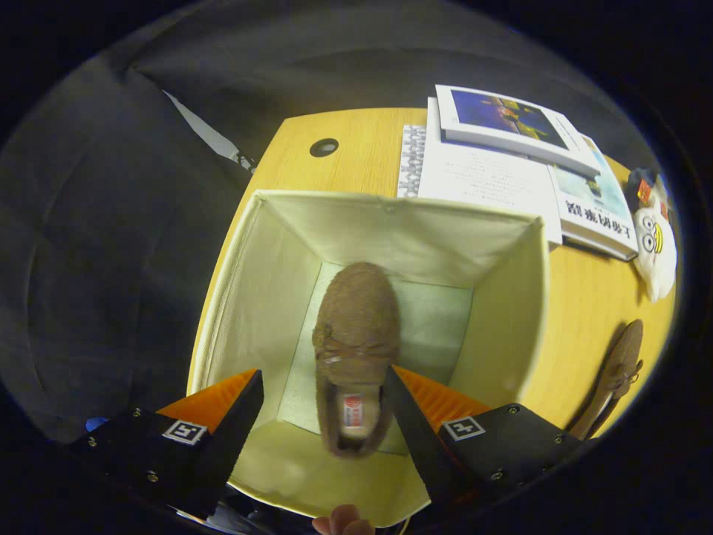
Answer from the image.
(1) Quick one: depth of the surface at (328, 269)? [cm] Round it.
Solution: 29
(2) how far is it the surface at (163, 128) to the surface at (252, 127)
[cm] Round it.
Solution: 28
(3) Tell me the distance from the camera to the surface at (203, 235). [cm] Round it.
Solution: 65
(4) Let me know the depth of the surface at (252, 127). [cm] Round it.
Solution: 57
